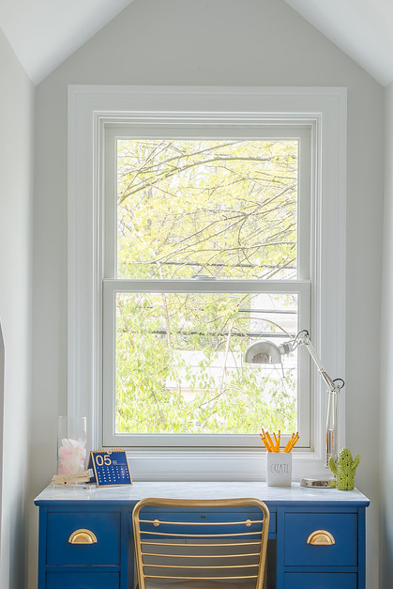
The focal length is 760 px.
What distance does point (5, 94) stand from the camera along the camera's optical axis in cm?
259

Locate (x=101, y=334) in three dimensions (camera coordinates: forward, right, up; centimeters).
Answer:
(316, -39, -17)

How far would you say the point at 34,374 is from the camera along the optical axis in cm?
305

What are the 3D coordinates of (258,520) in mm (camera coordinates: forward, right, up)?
(2566, 213, -778)

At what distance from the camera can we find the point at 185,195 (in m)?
3.20

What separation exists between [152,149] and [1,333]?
44.2 inches

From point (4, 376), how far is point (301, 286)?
4.22 feet

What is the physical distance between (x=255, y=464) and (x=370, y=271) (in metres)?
0.91

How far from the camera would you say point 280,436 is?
3.13 metres

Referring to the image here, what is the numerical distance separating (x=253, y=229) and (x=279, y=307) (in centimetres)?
34

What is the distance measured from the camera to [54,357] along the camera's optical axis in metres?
3.05

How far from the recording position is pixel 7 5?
244 cm

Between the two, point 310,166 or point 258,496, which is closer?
point 258,496

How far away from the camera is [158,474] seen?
9.92ft

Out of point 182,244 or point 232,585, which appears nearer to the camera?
point 232,585

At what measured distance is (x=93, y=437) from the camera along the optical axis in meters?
3.06

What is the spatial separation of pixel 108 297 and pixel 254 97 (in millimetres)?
997

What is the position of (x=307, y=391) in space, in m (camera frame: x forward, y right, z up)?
(3.17, 0.47, -0.41)

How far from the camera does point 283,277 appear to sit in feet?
10.5

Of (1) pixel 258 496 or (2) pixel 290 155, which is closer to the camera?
(1) pixel 258 496

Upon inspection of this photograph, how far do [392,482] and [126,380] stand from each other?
1146mm
